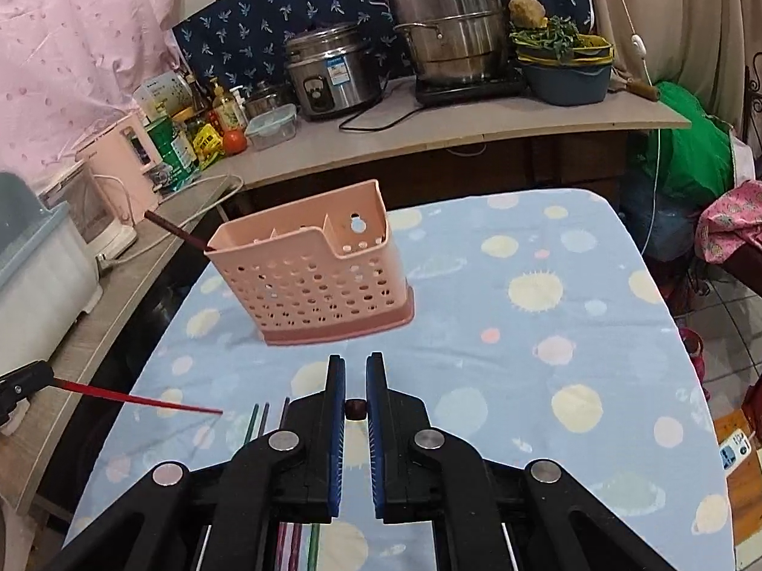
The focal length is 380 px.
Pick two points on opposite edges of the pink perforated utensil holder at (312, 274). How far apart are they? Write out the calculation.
Actual span ≈ 16.1 cm
Opposite edges: (287, 203), (330, 341)
Span in the image = √((330 − 287)² + (341 − 203)²) = 145 px
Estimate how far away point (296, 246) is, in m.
0.343
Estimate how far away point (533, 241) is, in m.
0.435
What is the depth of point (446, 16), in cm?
68.6
